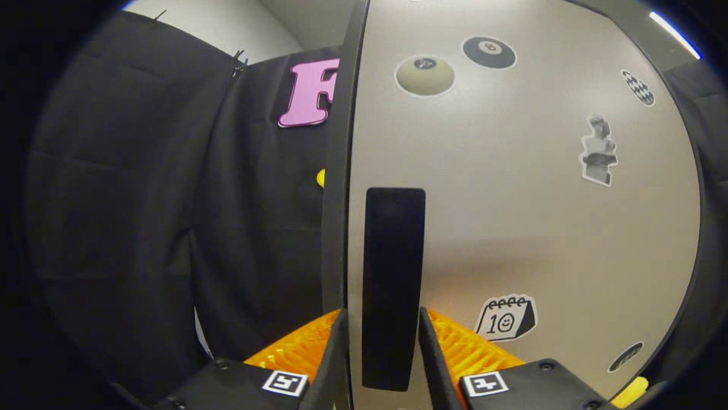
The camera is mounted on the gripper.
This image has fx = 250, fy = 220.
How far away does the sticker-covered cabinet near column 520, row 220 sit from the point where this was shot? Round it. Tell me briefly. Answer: Looks like 13 centimetres.
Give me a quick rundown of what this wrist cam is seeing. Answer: A gripper with orange ribbed fingers is up against a silver-grey panel with a black vertical strip, possibly a handle, and several stickers on it. Black fabric hangs behind it on the left, with a pink letter on it. A bit of pale wall or ceiling and a bright light show at the top.
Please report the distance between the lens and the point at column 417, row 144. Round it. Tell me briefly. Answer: Approximately 16 centimetres.
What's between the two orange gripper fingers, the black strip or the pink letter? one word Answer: Strip
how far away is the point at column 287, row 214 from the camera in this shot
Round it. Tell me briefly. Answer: 72 centimetres, roughly.
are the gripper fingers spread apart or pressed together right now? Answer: They're spread apart, one on each side of the black strip.
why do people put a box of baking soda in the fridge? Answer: It helps absorb food odors.
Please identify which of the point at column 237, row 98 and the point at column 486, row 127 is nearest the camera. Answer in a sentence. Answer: That's the point at column 486, row 127.
